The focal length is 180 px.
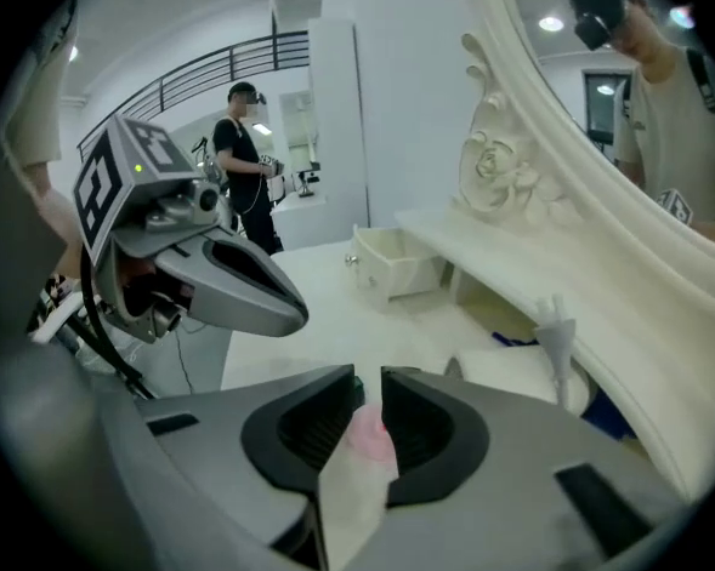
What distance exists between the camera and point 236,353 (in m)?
0.203

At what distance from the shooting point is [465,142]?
0.225 m

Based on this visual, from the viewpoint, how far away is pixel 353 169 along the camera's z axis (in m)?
0.955

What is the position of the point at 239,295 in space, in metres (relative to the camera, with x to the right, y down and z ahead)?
(-0.071, 0.006, 0.100)

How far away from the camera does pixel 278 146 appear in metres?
2.461

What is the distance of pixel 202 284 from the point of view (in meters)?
0.087

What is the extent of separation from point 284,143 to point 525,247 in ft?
11.647

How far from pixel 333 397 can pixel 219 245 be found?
0.129 metres

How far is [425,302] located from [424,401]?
0.192 meters

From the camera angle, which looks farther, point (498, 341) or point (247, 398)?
point (498, 341)

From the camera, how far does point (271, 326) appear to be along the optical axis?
115 millimetres

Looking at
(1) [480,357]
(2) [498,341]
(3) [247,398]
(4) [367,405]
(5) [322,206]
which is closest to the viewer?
(3) [247,398]

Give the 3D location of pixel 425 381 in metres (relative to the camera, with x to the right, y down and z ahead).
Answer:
(0.035, 0.051, 0.087)

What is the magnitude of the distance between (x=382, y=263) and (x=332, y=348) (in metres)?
0.115

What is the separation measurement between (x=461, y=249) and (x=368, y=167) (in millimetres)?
954

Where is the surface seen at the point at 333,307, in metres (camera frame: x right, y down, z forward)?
(-0.035, 0.032, 0.264)

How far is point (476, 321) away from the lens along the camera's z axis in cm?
20.8

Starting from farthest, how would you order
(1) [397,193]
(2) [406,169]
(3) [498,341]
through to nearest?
(1) [397,193]
(2) [406,169]
(3) [498,341]

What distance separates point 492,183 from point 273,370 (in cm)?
37.2

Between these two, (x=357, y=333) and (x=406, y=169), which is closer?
(x=357, y=333)

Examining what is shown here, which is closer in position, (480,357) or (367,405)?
(480,357)

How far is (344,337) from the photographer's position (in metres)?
0.217

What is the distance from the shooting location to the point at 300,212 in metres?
1.044
